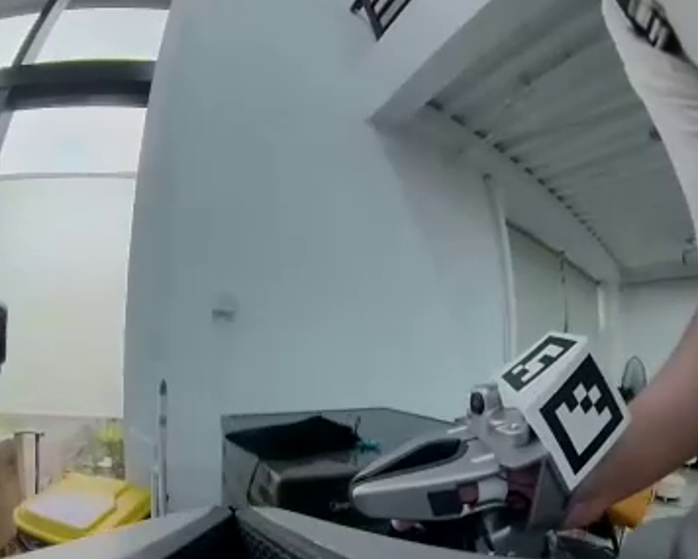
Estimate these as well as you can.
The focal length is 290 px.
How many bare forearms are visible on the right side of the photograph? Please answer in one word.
One
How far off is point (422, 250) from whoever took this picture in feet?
Maybe 5.6 feet.
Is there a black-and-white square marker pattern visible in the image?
Yes, on a white block
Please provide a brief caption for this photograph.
Handheld gripper device in a bright, high-ceilinged room
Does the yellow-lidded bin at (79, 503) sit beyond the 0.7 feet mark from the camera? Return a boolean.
true
